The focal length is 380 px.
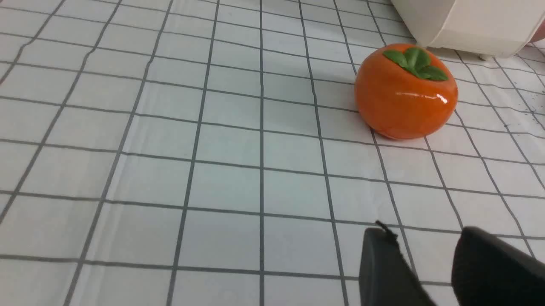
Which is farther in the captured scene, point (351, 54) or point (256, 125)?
point (351, 54)

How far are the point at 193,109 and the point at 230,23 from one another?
0.14m

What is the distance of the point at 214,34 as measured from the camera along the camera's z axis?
36.1cm

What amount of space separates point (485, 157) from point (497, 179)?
0.02 m

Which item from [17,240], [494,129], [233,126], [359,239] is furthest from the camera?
[494,129]

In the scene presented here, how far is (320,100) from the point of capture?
32.5 cm

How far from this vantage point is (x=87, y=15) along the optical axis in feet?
1.10

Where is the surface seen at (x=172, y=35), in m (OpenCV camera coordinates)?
(-0.091, -0.110, 0.344)

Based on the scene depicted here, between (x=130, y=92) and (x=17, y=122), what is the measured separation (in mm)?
73

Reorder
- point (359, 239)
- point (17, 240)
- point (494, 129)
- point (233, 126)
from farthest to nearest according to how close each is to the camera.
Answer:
point (494, 129)
point (233, 126)
point (359, 239)
point (17, 240)

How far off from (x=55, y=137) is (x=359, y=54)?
0.949 feet

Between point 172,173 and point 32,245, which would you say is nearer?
point 32,245

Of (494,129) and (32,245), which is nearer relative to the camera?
(32,245)

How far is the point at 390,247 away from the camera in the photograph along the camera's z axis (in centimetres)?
10.2

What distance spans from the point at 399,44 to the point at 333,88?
0.213 ft

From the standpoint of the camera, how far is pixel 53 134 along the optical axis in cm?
23.8

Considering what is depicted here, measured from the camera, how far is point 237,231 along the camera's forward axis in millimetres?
219

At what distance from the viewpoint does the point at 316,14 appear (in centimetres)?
43.9

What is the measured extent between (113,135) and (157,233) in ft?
0.26

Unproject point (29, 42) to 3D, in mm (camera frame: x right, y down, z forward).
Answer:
(-187, -88, 294)

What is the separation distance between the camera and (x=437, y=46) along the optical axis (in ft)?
1.33

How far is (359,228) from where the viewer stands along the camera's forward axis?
241 mm

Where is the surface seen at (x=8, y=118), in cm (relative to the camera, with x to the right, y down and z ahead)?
(-16.5, -2.4, 23.9)
